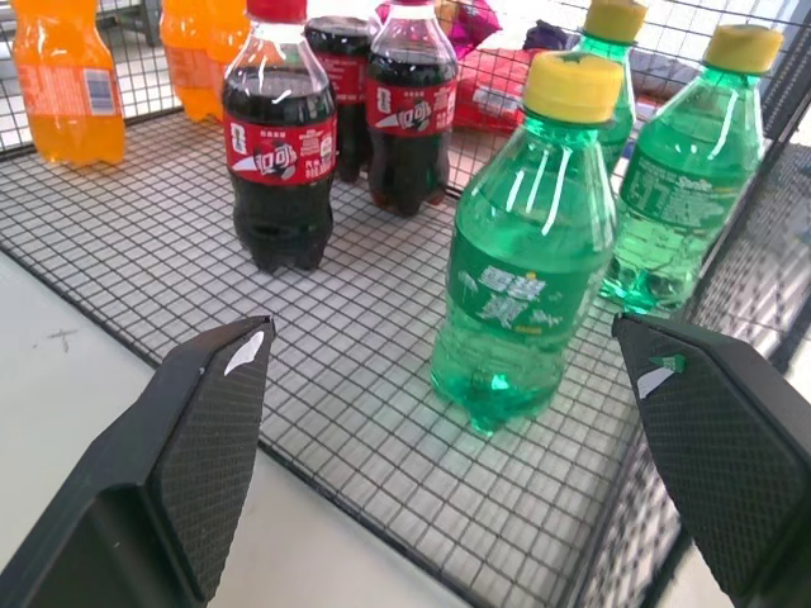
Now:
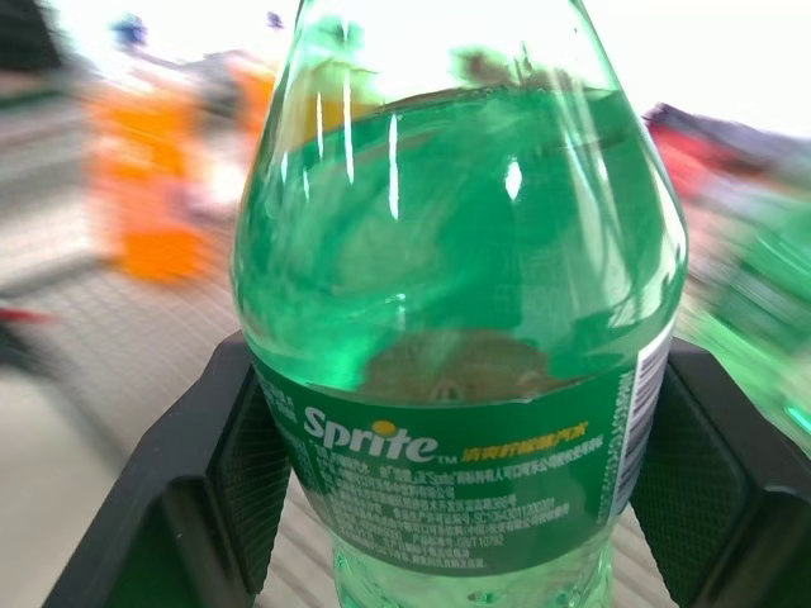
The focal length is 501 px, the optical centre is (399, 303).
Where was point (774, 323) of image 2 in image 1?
hidden
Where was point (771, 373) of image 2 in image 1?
hidden
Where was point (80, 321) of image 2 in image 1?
[19, 196]
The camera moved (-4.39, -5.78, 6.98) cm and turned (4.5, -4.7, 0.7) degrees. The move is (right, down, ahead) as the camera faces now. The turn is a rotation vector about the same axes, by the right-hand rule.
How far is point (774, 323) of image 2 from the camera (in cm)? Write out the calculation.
Match in image 1: hidden, so can't triangulate
Depth by eye ≈ 21.5 cm
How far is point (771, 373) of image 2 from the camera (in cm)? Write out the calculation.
Match in image 1: hidden, so can't triangulate
Depth by eye ≈ 23.0 cm
